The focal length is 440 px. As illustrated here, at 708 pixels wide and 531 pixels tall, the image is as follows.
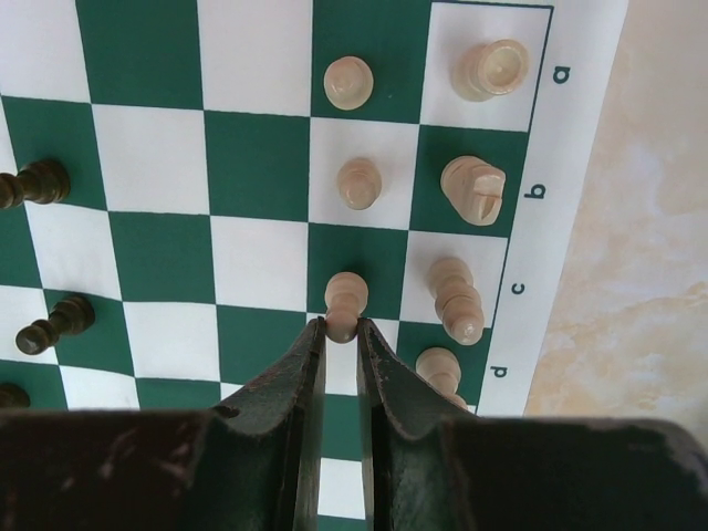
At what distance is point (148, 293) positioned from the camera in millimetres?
173

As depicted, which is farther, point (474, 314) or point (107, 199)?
point (107, 199)

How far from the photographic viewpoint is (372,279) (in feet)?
0.544

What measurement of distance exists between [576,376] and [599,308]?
0.032 metres

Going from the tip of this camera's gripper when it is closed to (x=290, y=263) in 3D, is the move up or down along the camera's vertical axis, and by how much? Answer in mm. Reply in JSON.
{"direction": "up", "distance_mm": 22}

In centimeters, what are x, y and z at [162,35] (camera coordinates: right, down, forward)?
(-6.3, -7.6, 14.0)

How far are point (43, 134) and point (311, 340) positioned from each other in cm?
12.6

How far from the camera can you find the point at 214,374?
0.186m

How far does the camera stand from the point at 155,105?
0.485ft

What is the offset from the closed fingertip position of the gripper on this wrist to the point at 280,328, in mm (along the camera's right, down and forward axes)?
(-26, 4, 27)

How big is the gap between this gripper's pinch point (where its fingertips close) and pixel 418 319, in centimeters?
3.6

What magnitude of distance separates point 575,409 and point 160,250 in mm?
182

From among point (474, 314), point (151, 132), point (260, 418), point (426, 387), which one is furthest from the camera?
point (151, 132)

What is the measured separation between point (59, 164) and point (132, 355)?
3.21 inches

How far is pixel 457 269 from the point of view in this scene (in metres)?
0.155

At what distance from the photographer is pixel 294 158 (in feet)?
0.498

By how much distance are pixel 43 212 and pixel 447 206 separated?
0.500 feet

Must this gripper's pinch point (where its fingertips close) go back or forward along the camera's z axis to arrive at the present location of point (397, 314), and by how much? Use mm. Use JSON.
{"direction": "forward", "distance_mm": 22}

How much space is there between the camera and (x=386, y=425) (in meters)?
0.065

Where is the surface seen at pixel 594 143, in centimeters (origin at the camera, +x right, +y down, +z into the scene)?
(8.1, -4.2, 14.4)

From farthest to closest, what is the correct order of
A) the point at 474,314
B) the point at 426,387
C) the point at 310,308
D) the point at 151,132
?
1. the point at 310,308
2. the point at 151,132
3. the point at 474,314
4. the point at 426,387

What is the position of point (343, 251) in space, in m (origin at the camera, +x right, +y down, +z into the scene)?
(-0.004, -0.007, 0.163)

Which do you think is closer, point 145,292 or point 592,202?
point 592,202

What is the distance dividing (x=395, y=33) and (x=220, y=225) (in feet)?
0.294

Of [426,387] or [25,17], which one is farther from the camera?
[25,17]

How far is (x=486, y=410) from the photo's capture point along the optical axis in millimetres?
184

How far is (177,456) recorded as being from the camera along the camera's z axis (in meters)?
0.032
